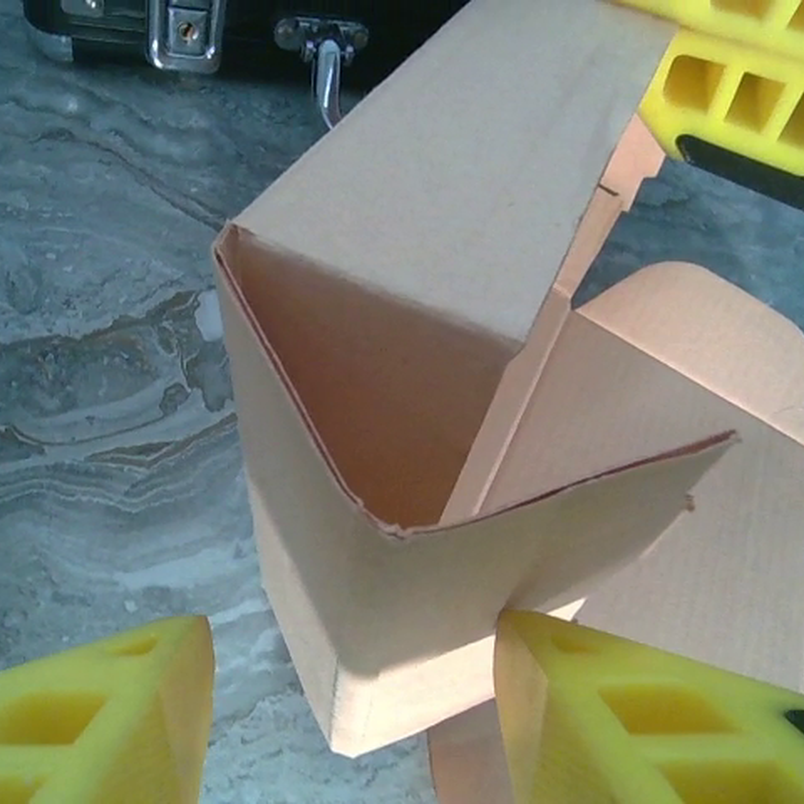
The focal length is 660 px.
how far forward must the claw go to be level with the box located at (401, 335) 0.5 centimeters
Work out whether, in its camera frame, the gripper shifts up or down to point straight at the box located at (401, 335). up
What's the lateral misalignment of the box located at (401, 335) relative to the jaws? 0.6 centimeters to the right
